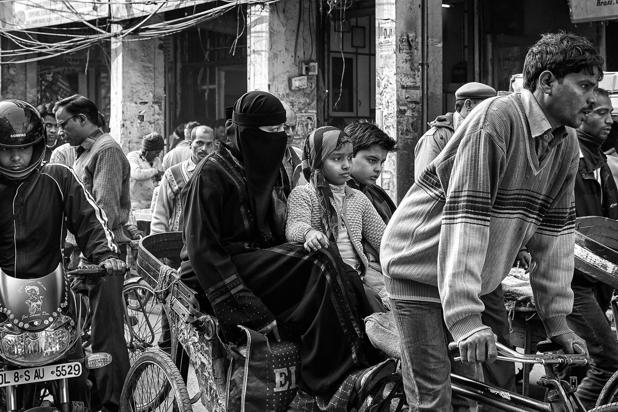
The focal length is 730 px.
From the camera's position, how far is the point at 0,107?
375cm

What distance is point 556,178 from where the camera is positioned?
272cm

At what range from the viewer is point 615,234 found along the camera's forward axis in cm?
411

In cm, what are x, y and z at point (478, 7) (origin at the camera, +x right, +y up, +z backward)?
(247, 288, -1061)

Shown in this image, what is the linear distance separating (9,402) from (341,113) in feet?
28.2

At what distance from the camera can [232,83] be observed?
13938 millimetres

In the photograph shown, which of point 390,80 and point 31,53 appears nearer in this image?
point 390,80

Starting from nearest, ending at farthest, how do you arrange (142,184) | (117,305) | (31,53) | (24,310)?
(24,310) → (117,305) → (142,184) → (31,53)

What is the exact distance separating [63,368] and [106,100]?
14175mm

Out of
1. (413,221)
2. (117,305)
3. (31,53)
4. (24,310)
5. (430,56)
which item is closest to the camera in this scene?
(413,221)

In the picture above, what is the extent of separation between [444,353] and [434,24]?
5.49m

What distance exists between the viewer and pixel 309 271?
3.32 m

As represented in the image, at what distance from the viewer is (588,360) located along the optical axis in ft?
8.45

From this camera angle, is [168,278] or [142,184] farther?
[142,184]

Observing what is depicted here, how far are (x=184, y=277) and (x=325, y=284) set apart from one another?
0.79 m

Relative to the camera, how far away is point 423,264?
270cm

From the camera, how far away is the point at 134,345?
6.19 metres

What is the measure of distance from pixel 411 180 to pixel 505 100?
5320mm

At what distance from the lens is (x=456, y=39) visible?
435 inches

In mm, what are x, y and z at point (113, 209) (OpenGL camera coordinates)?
(-1451, -24, -5426)

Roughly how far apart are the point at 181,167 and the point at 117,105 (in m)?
6.89

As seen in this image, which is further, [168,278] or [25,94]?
[25,94]

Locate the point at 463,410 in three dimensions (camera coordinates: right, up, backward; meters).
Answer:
(0.65, -0.85, -3.06)
